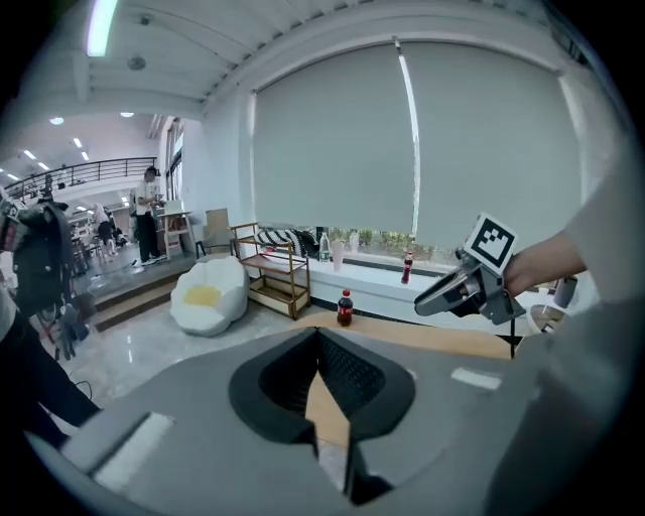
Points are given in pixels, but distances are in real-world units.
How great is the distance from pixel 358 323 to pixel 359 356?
2.042 feet

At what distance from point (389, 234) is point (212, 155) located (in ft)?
8.578

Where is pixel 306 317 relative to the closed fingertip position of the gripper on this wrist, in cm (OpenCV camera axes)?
(-6.8, 23.1, 55.4)

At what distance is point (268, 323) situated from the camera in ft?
4.038

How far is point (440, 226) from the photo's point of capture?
943 millimetres

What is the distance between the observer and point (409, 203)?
3.318 feet

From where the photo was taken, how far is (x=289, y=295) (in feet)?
5.270

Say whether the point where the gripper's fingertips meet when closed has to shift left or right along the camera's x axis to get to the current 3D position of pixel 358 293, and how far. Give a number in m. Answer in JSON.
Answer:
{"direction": "right", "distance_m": 0.307}

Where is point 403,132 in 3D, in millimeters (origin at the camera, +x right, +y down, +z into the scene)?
(626, -928, 864)

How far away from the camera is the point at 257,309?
4.569ft

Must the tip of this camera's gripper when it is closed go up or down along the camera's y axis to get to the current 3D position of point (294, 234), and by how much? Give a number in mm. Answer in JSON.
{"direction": "up", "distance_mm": 215}

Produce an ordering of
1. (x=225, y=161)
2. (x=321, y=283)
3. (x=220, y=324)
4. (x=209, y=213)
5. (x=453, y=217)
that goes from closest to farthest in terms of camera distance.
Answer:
(x=453, y=217), (x=220, y=324), (x=321, y=283), (x=225, y=161), (x=209, y=213)

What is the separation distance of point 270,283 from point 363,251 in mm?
1136

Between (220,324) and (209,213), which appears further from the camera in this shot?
(209,213)

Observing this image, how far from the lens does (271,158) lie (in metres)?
1.479

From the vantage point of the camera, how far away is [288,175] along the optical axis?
144.2 centimetres

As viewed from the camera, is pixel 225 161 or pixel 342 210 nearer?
pixel 342 210

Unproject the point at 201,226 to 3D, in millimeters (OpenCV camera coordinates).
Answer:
(-2046, -514, 2200)

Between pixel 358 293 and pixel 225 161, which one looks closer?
pixel 358 293

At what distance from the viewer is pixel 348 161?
1.135 meters

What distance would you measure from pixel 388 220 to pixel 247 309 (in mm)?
1531

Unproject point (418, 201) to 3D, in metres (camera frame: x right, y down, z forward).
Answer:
(0.733, -0.409, 0.976)

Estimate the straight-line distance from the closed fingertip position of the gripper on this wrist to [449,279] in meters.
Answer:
0.254

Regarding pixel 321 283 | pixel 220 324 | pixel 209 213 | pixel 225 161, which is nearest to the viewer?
pixel 220 324

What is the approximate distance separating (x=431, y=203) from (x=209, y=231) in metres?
2.861

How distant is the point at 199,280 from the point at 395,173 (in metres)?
2.115

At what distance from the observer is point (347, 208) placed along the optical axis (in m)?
1.259
